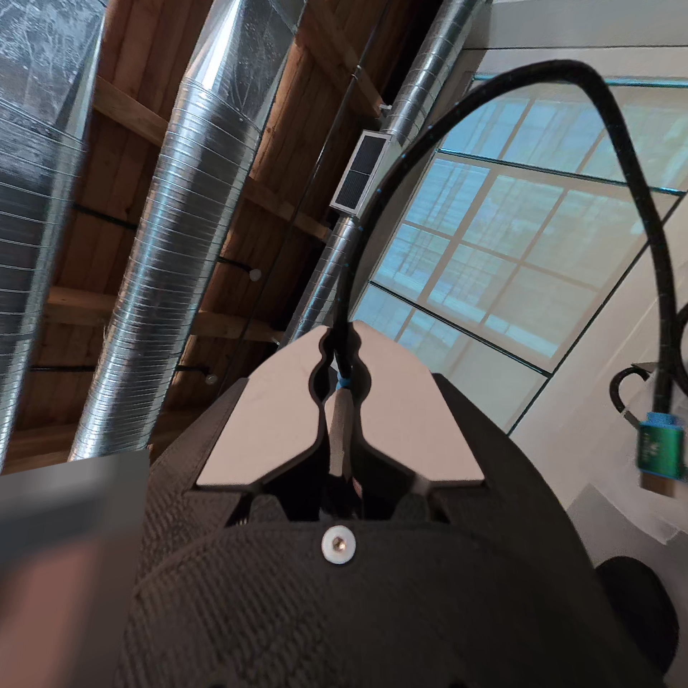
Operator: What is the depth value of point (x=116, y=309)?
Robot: Roughly 1770 mm from the viewpoint.
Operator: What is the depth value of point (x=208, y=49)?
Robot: Roughly 1426 mm from the viewpoint.
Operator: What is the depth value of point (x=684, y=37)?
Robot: Roughly 2019 mm from the viewpoint.
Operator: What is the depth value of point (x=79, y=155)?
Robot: Roughly 1332 mm from the viewpoint.
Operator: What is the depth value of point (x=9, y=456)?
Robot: Roughly 2072 mm from the viewpoint.
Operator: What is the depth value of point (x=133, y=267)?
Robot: Roughly 1694 mm from the viewpoint.
